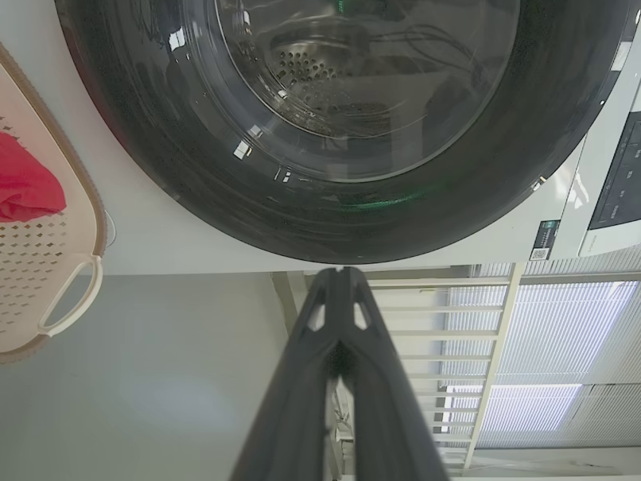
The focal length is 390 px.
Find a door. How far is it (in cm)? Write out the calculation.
Pixel: (544, 137)
Edge pixels: (92, 100), (602, 100)
Apparent span = 602 - 92 = 510 px
Actual span ≈ 47.9 cm
Distance = focal length · actual span / apparent span = 390 · 47.9 / 510 = 36.6 cm
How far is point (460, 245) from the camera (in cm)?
51.9
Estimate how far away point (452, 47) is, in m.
0.37
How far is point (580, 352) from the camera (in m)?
2.12
